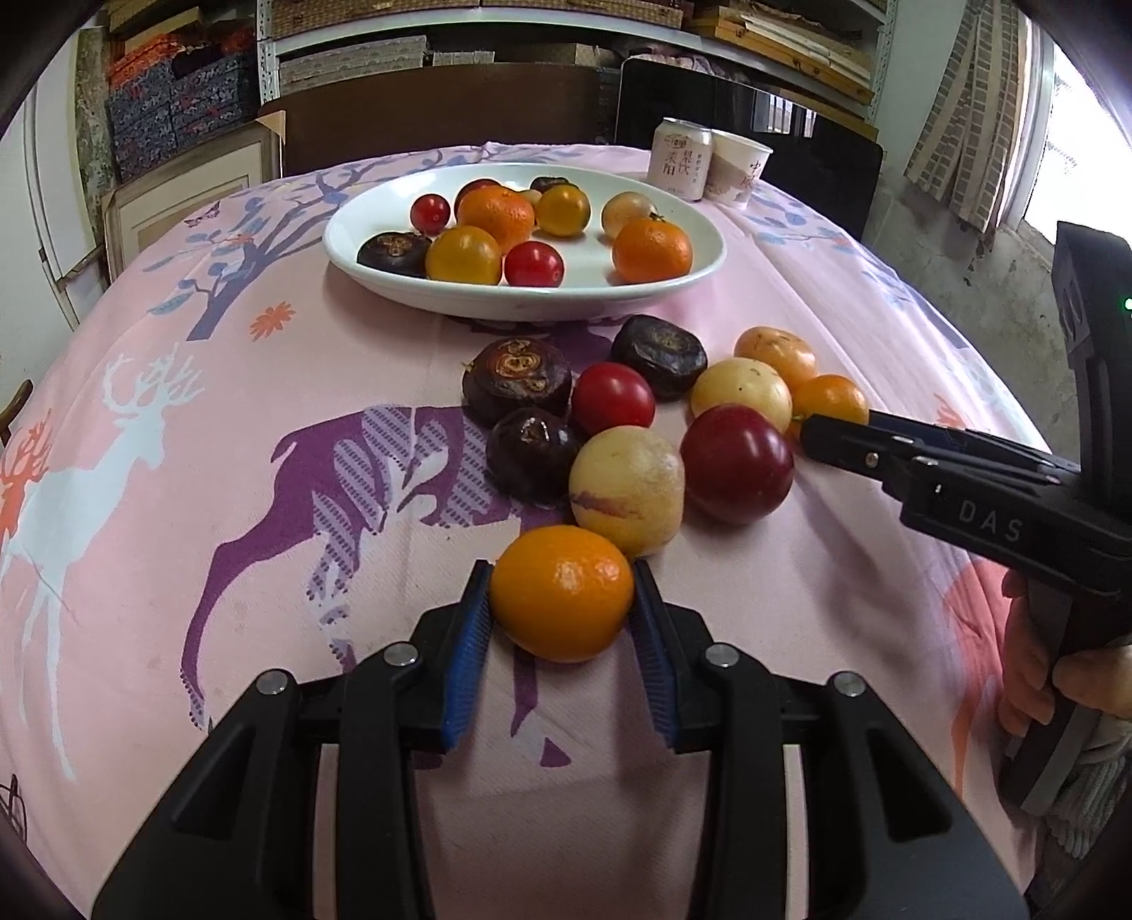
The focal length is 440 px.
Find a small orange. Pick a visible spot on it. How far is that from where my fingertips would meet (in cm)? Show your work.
Where the fingertips would meet: at (558, 579), depth: about 13.1 cm
Small orange: at (559, 592), depth: about 9.7 cm
Ahead = object depth - fingertip depth = 9.7 - 13.1 = -3.4 cm
Right of the fingertips: about 0.0 cm
Down from the fingertips: about -0.6 cm
Straight-line distance = sqrt(ahead^2 + right^2 + down^2) = sqrt((-3.4)^2 + 0.0^2 + (-0.6)^2) = 3.5 cm
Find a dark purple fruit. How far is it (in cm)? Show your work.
Location: (513, 375)
Opposite edges: (462, 386), (569, 373)
Size in pixels = sqrt((569 - 462)^2 + (386 - 373)^2) = 108 px
Physical size: about 4.1 cm
Depth = focal length * physical size / size in pixels = 440 * 4.1 / 108 = 16.7 cm
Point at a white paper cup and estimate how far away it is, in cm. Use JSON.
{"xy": [736, 167], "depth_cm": 35.3}
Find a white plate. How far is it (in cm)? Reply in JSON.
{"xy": [591, 292], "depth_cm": 16.7}
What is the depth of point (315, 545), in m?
0.128
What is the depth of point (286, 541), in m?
0.127
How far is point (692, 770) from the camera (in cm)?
9.5
